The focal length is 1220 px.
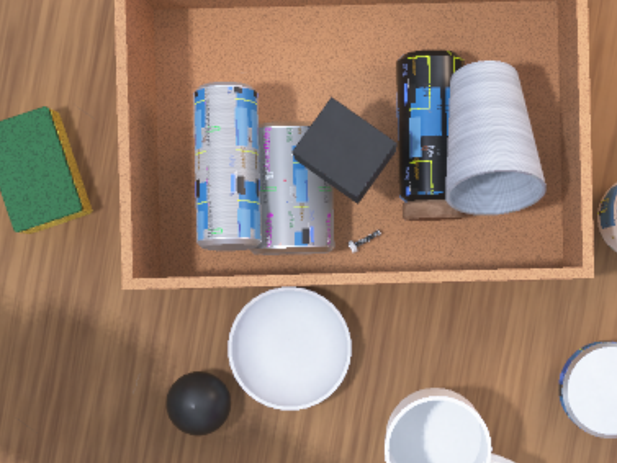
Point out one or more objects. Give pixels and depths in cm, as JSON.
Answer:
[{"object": "mug", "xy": [441, 447], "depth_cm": 108.8}, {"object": "bowl", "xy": [288, 349], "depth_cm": 110.3}]

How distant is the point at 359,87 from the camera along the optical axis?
3.643 feet

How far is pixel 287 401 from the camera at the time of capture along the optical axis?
1.08 metres

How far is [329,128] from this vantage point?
1.00m

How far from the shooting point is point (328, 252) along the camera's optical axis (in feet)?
3.52

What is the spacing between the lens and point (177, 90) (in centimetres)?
112.2

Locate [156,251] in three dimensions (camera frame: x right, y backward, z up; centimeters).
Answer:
(-13.4, -109.8, -1.8)

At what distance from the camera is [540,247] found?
1.09 metres

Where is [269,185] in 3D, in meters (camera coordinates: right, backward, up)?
(-0.033, -1.040, 0.038)

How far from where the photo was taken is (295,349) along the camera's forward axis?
3.616 feet

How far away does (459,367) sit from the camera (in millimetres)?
1095

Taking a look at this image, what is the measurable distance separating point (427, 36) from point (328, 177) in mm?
196
